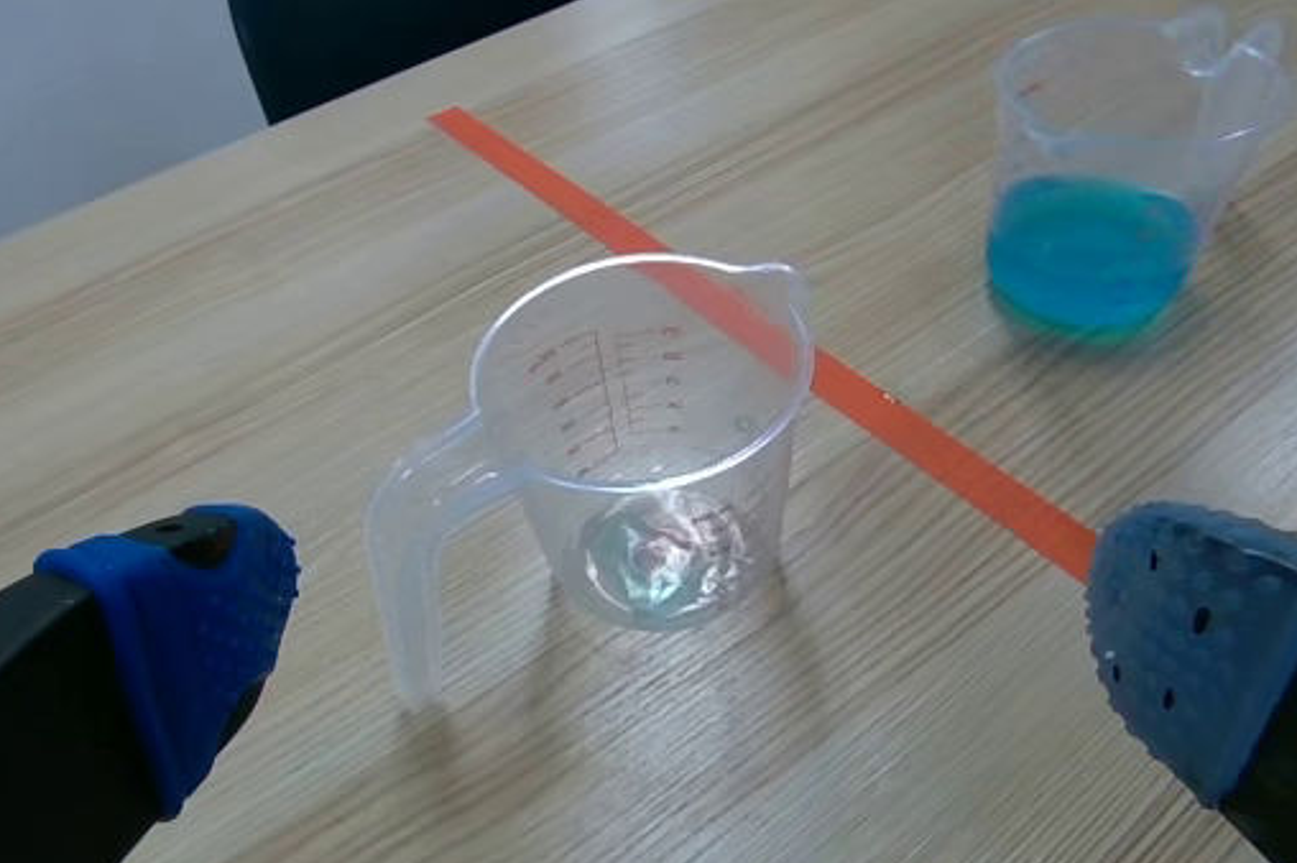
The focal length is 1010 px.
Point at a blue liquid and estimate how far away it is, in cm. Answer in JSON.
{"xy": [1091, 256], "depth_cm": 36.6}
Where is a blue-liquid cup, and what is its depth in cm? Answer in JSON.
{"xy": [1134, 118], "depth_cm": 39.5}
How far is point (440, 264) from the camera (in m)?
0.473
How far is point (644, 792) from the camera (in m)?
0.290
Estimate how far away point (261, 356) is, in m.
0.443
